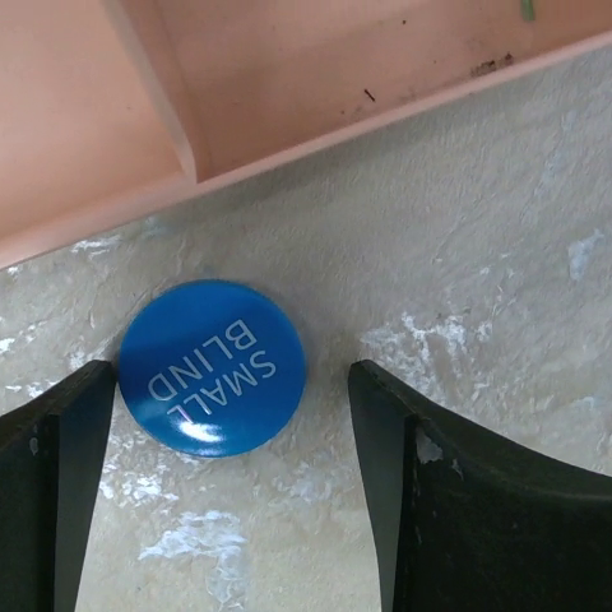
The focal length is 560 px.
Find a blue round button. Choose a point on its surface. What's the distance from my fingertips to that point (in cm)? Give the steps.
Where the fingertips would meet: pixel (231, 371), depth ≈ 15.0 cm
Blue round button: pixel (209, 360), depth ≈ 14.6 cm
Ahead = object depth − fingertip depth = 14.6 − 15.0 = -0.4 cm
Right of the fingertips ≈ -0.6 cm
Down from the fingertips ≈ -0.3 cm
Total distance = √(ahead² + right² + down²) = √((-0.4)² + (-0.6)² + (-0.3)²) = 0.8 cm
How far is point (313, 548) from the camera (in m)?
0.17
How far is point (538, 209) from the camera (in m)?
0.14
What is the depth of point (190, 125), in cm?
9.8
